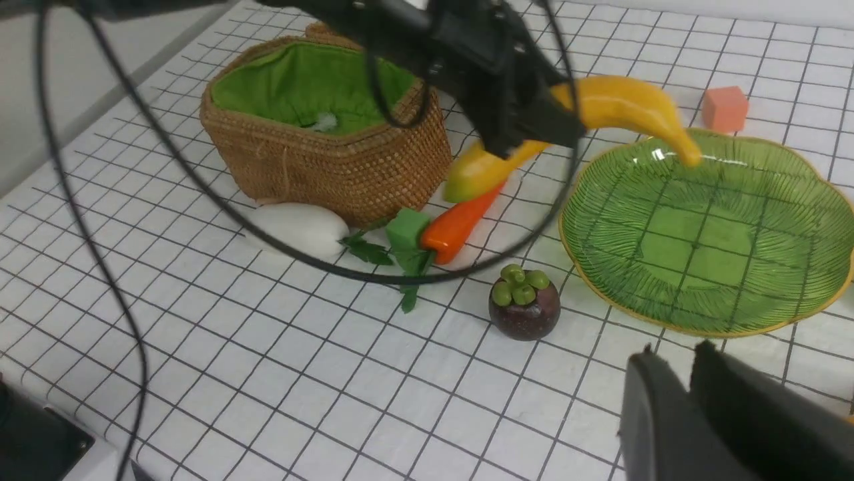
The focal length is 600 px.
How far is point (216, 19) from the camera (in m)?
1.11
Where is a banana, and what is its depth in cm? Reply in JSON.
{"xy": [627, 104], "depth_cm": 42.0}
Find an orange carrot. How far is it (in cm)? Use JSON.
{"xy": [446, 234], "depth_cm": 61.5}
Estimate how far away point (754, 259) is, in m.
0.56
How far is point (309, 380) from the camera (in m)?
0.57
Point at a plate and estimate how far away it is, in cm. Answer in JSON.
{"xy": [710, 246], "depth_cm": 58.5}
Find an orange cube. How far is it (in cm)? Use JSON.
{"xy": [724, 101], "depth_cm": 65.5}
